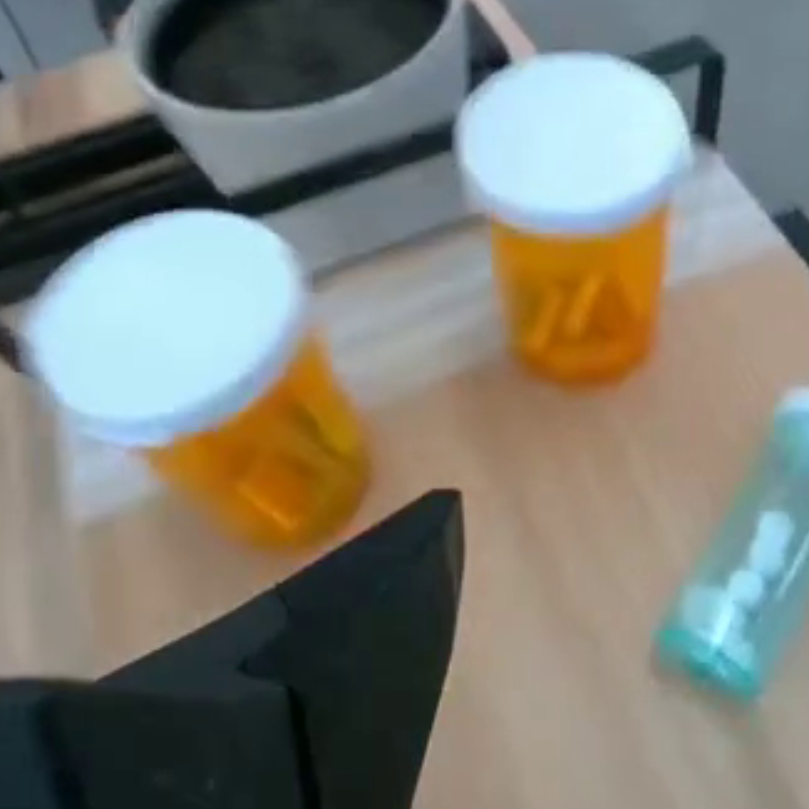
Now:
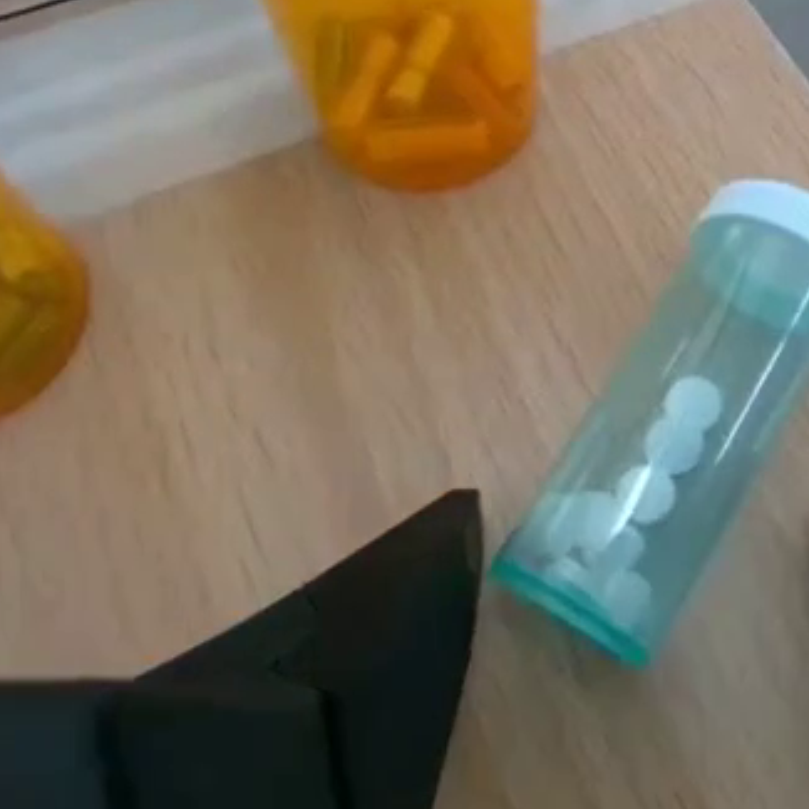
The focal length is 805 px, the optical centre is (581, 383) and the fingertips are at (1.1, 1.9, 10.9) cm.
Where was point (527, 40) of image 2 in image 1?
[651, 292]
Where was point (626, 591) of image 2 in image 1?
[738, 651]
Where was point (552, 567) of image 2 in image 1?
[689, 636]
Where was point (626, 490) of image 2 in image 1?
[734, 586]
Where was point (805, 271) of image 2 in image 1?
out of view
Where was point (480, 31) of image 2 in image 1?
[620, 284]
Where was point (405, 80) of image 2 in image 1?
[573, 317]
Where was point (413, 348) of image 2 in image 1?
[582, 494]
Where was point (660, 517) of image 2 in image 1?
[758, 604]
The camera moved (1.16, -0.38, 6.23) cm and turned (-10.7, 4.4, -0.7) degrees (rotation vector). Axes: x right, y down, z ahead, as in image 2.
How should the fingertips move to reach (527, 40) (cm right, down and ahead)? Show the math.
In image 1: (651, 292)
Lens distortion: small
Corrected for the turn = (651, 292) rotated by (10.7, -4.4, 0.7) degrees = (592, 136)
Disparity in y = 136 - 40 = 96 px
Pixels from centre = 136 - 383 = -247 px
Depth = (focal length * move down - pixels from centre * move ahead) / disparity = (805 * (-0.38) - (-247) * 6.23) / 96 = (-305.9 - (-1538.81)) / 96 = 1232.91 / 96 = 12.8 cm
Right of the camera = (x - centre x) * depth / focal length = (527 - 581) * 12.8 / 805 = -0.9 cm
Down from the camera = (y - centre y) * depth / focal length = (40 - 383) * 12.8 / 805 = -5.5 cm
From the fingertips = (right, down, depth) - fingertips = (-0.9, -5.5, 12.8) - (1.1, 1.9, 10.9) = (-2.0, -7.4, 1.9) cm
Between the fingers? no
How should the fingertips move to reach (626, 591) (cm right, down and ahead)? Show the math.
In image 1: (738, 651)
Lens distortion: small
Corrected for the turn = (738, 651) rotated by (10.7, -4.4, 0.7) degrees = (667, 491)
Disparity in y = 491 - 591 = -100 px
Pixels from centre = 491 - 383 = 108 px
Depth = (focal length * move down - pixels from centre * move ahead) / disparity = (805 * (-0.38) - 108 * 6.23) / (-100) = (-305.9 - 672.84) / (-100) = -978.74 / (-100) = 9.8 cm
Right of the camera = (x - centre x) * depth / focal length = (626 - 581) * 9.8 / 805 = 0.5 cm
Down from the camera = (y - centre y) * depth / focal length = (591 - 383) * 9.8 / 805 = 2.5 cm
From the fingertips = (right, down, depth) - fingertips = (0.5, 2.5, 9.8) - (1.1, 1.9, 10.9) = (-0.6, 0.6, -1.1) cm
Between the fingers? yes
